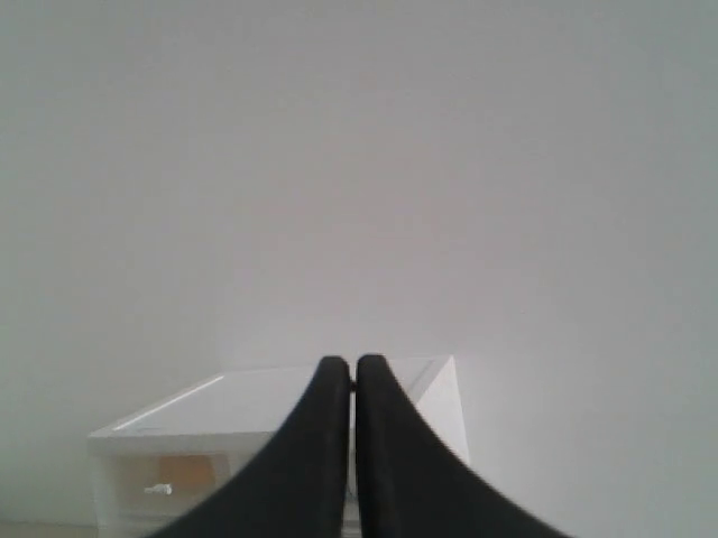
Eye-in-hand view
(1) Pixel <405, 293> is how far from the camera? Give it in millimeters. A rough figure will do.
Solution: approx. 701mm
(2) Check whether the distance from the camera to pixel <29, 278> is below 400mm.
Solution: nope
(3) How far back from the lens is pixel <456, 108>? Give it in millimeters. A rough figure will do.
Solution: approx. 660mm
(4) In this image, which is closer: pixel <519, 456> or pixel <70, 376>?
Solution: pixel <519, 456>
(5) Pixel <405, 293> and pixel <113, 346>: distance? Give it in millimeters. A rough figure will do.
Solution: approx. 493mm
